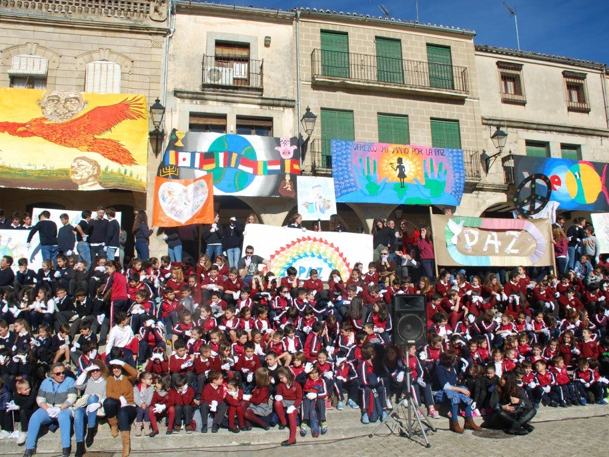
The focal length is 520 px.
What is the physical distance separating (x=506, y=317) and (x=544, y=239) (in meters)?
5.19

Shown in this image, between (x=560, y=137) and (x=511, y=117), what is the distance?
2.20 m

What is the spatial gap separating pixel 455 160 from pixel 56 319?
44.0ft

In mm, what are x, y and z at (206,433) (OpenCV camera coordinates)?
(-1555, 3256, 8295)

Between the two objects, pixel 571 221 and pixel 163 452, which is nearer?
pixel 163 452

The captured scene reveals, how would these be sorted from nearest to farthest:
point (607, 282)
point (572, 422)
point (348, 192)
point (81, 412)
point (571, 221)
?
point (81, 412)
point (572, 422)
point (607, 282)
point (348, 192)
point (571, 221)

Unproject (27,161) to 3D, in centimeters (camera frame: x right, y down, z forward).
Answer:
(-761, -183, 1429)

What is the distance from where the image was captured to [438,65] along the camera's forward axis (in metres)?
19.7

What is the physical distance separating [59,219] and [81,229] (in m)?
0.89

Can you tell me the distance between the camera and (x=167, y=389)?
846 cm

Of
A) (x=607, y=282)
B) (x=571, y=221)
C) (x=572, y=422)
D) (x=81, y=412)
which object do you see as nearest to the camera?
(x=81, y=412)

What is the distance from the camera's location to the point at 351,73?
18.6 meters

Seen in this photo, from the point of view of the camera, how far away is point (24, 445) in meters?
7.80

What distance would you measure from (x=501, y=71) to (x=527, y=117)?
2080 millimetres

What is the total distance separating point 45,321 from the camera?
9955 millimetres

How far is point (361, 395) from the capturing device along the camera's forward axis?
365 inches

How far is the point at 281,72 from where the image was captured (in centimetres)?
1818

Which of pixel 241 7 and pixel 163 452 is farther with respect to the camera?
pixel 241 7

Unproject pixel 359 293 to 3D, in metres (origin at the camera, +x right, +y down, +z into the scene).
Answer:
(1.23, 1.46, 11.89)

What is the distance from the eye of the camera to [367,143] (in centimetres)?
1721

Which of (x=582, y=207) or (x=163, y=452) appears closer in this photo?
(x=163, y=452)

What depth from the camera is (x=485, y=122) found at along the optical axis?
19.8 meters

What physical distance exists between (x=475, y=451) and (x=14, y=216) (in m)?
11.4
